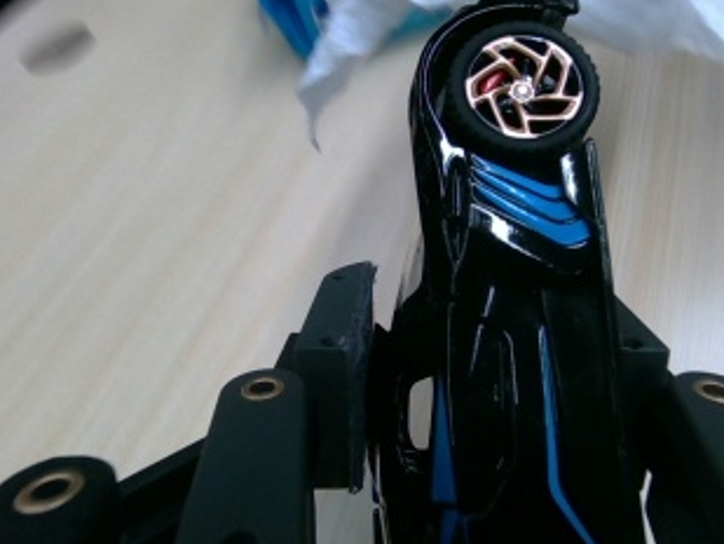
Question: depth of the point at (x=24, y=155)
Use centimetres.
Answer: 30.5 cm

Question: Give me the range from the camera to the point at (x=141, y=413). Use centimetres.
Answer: 19.3 cm

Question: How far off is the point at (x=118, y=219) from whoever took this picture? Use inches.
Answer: 10.0 in

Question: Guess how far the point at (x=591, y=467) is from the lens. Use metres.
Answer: 0.065 m

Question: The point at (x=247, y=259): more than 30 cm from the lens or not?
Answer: No

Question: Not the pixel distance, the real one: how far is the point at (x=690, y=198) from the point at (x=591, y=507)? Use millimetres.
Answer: 159 mm

